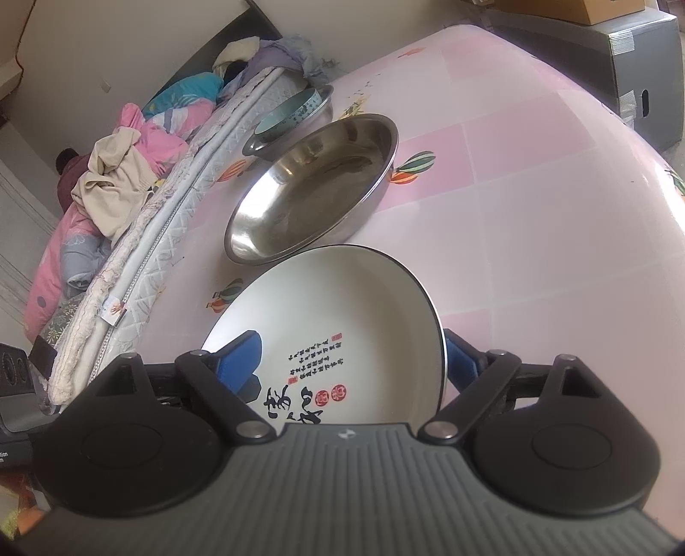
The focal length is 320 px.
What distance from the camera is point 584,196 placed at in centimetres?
15.8

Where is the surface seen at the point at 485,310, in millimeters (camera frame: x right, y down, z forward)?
(74, 26, 158)

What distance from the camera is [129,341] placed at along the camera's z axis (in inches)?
23.60

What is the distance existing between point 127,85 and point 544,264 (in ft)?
9.407

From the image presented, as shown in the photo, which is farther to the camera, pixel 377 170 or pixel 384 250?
pixel 377 170

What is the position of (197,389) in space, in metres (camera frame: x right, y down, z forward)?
(-0.037, 0.032, 0.069)

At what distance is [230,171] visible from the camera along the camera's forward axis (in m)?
0.585

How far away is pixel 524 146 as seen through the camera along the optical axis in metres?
0.211

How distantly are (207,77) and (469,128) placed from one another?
70.42 inches

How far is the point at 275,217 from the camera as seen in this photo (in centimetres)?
34.4

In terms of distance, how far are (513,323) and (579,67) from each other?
799 millimetres

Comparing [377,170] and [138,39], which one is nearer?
[377,170]

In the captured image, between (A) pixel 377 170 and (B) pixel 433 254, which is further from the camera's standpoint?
(A) pixel 377 170

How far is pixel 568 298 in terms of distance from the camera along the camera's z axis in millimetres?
132

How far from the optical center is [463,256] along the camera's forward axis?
0.619 feet

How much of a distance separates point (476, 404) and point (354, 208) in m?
0.175

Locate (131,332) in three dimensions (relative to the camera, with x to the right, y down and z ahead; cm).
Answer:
(-50.0, 16.5, 61.1)

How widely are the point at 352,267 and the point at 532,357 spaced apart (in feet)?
0.339

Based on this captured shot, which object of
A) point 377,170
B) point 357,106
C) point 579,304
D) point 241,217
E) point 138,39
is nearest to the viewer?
point 579,304

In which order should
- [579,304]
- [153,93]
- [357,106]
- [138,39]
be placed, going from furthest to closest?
[153,93], [138,39], [357,106], [579,304]

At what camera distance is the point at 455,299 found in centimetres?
17.4

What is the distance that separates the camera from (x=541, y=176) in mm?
187

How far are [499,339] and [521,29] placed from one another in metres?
0.973
